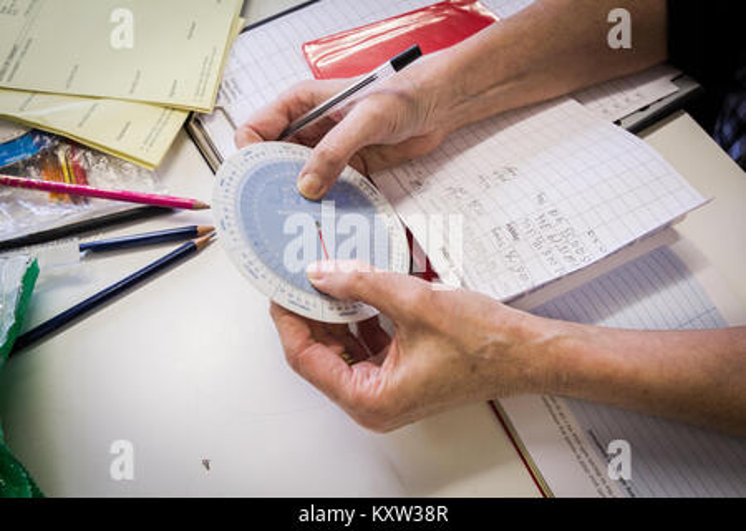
Does a 51 millimeters opening suffice to grasp the white plastic disc across its width? True or false? False.
Can you estimate how wide the colored pencil seen at (108, 294) actually is, in mm? Roughly is fine. Around 7 millimeters.
Give me the range from the camera to the white plastic disc. In mm, please. Roughly is fine. Around 345 millimeters.
